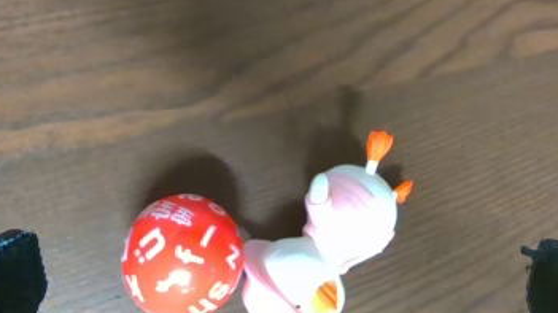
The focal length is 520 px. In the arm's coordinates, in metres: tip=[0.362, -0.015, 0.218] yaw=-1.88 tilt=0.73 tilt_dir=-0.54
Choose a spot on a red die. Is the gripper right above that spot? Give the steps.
Red die: pixel (185, 258)
Going straight down, the gripper lands at: (208, 250)
Offset right in the picture ≈ -0.010 m
Offset up in the picture ≈ -0.003 m
Picture right, in the arm's axes = (cos(yaw), sin(yaw)) = (cos(-1.88), sin(-1.88)) = (-0.304, -0.953)
Picture up, in the arm's axes = (-sin(yaw), cos(yaw)) = (0.953, -0.304)
Move = offset right × picture right + offset up × picture up = -0.010 × (-0.304, -0.953) + (-0.003) × (0.953, -0.304) = (0.000, 0.010) m
Goal = tip + move = (0.362, -0.015) + (0.000, 0.010) = (0.362, -0.005) m
Distance to move = √(0.000² + 0.010²) = 0.010 m
Lined up (within 0.02 m)? 0.010 < 0.02, so yes
